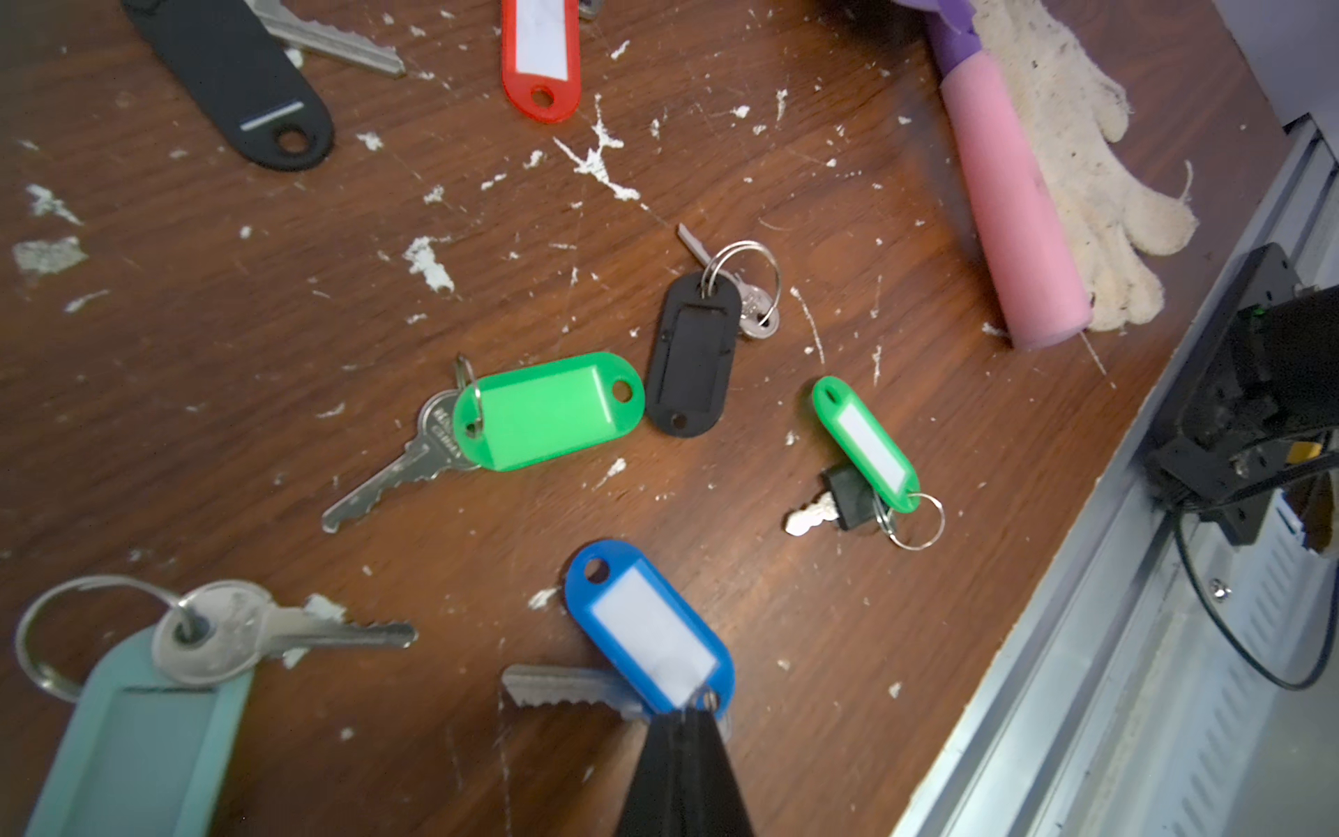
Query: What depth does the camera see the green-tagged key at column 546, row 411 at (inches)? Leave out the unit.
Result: 4.7
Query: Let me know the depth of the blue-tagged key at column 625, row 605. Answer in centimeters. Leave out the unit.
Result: 11.5
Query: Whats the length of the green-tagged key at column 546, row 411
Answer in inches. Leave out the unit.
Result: 1.9
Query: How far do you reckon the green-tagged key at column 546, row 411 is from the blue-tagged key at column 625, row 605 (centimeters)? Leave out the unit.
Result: 4.9
